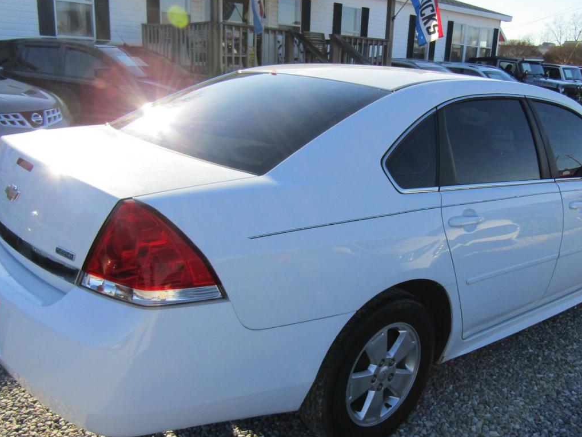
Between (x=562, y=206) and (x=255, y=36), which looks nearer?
(x=562, y=206)

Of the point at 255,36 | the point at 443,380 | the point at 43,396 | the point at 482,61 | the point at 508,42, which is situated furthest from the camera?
the point at 508,42

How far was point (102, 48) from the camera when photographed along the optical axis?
9448 mm

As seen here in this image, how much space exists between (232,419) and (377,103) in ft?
4.61

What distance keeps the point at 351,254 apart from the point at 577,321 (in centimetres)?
247

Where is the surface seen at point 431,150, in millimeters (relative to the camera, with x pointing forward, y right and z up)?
(2619, 629, 302)

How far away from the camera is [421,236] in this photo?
7.89ft

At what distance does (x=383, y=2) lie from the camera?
20.3m

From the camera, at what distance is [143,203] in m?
1.91

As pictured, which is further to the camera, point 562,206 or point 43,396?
point 562,206

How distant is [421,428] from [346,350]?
0.75m

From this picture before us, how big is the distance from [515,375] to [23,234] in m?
2.52

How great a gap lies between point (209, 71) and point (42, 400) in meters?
11.0

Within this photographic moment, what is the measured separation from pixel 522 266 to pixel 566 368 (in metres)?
0.80

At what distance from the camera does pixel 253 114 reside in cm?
269

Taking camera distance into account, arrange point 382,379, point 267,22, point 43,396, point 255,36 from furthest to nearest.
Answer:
1. point 267,22
2. point 255,36
3. point 382,379
4. point 43,396

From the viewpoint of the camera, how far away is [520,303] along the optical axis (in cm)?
305

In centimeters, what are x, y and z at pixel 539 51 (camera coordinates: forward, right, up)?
(4330, 1851, 1244)

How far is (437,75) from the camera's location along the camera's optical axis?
3.00 meters

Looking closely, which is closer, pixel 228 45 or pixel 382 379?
pixel 382 379

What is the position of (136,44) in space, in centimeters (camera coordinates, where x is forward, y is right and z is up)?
(1395, -349, 394)

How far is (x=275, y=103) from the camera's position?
2.74m

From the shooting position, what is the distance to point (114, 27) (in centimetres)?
1345
